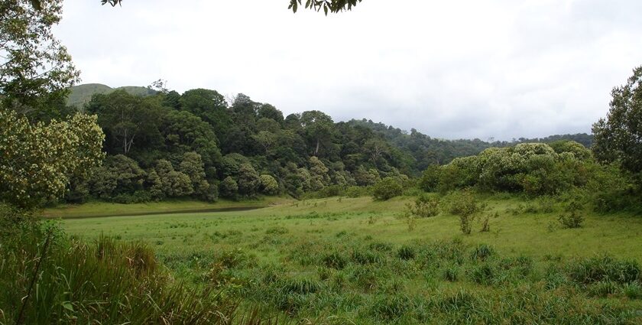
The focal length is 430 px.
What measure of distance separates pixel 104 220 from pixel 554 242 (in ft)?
108

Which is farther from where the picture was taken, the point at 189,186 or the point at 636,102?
the point at 189,186

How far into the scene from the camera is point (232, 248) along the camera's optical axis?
51.9 ft

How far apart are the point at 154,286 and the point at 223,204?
68608mm

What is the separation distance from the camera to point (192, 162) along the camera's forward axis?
6962 cm

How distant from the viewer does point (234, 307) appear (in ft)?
13.3

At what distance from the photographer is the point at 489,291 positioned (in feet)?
29.0

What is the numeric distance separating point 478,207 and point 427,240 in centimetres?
637

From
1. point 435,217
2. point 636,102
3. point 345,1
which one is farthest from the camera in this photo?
point 435,217

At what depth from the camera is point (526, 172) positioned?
2909 centimetres

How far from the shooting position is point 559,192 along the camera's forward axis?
2425 centimetres

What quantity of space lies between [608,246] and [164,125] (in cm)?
7362

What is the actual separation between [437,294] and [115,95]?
2804 inches

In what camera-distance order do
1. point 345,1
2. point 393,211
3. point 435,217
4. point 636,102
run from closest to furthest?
point 345,1 → point 636,102 → point 435,217 → point 393,211

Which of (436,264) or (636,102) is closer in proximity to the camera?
(436,264)

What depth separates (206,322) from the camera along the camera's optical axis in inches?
152

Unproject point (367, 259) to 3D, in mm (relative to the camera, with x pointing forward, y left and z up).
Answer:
(12625, -1342, -2818)

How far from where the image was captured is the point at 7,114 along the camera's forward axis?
1186 centimetres

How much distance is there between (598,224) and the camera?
1543 cm

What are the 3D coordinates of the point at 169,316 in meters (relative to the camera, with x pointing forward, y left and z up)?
(3.82, 1.33, -1.36)

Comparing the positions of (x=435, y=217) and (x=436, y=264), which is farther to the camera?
(x=435, y=217)

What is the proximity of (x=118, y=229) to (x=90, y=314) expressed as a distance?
25.0 meters

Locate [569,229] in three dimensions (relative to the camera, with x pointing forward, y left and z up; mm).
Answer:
(15570, -8880, -2381)
